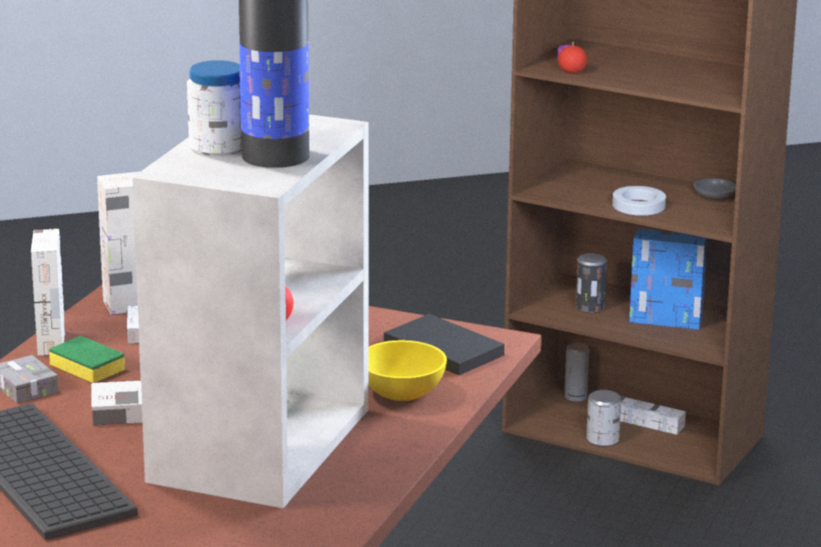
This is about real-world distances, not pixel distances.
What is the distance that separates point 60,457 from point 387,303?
111.06 inches

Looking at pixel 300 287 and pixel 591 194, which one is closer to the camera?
pixel 300 287

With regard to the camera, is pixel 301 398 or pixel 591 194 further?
pixel 591 194

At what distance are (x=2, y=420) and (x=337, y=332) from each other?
0.486 meters

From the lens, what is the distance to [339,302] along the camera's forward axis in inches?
119.17

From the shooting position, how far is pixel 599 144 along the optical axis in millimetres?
5077

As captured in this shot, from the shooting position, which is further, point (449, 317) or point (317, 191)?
point (449, 317)

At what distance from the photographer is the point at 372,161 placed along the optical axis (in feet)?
21.633

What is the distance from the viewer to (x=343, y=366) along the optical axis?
3168mm

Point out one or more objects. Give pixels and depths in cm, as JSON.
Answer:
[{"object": "bowl", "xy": [404, 369], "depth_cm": 329.1}, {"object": "box", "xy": [47, 290], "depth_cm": 332.4}]

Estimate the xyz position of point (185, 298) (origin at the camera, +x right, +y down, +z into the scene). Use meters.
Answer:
(-0.290, 0.032, 2.864)

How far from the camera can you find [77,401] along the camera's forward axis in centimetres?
322.0

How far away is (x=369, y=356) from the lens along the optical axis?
327.1cm

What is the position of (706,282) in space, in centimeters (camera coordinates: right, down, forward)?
(67.4, 2.0, 506.4)

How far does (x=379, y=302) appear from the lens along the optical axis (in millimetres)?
5816

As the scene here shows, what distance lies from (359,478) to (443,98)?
3.664m

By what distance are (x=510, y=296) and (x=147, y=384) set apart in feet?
7.046

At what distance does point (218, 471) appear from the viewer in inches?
115.96
